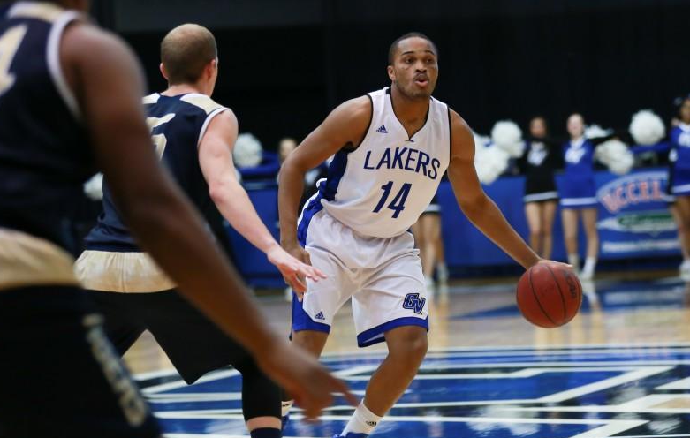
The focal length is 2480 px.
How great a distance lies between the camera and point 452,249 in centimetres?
3181

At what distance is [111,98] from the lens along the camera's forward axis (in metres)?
3.88

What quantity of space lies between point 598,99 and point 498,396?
2350 cm

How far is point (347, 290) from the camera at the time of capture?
10.3 metres

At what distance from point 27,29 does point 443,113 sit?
646 centimetres

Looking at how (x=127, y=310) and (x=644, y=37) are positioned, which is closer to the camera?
(x=127, y=310)

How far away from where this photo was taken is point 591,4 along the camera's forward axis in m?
36.3

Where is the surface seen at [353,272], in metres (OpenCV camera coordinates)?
(0.04, 0.22, 10.27)

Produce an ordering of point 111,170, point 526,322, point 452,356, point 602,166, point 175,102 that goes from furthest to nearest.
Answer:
point 602,166 → point 526,322 → point 452,356 → point 175,102 → point 111,170

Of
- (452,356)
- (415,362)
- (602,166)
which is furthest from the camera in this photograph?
(602,166)

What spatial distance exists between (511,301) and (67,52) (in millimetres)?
21687

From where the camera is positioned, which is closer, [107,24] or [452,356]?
[452,356]

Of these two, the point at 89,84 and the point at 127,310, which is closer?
the point at 89,84

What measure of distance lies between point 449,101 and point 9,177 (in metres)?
34.8

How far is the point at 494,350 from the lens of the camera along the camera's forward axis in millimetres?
17898

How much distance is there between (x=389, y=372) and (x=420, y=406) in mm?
3523

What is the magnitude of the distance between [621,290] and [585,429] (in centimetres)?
1488

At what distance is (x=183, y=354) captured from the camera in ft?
26.8

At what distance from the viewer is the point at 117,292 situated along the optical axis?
8303mm

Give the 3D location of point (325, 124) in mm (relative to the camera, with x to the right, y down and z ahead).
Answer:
(-79, -385, 10151)

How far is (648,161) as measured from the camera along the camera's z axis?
31.8 metres

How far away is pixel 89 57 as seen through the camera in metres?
3.90

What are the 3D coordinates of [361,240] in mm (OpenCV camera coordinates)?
(70, 91, 10399)
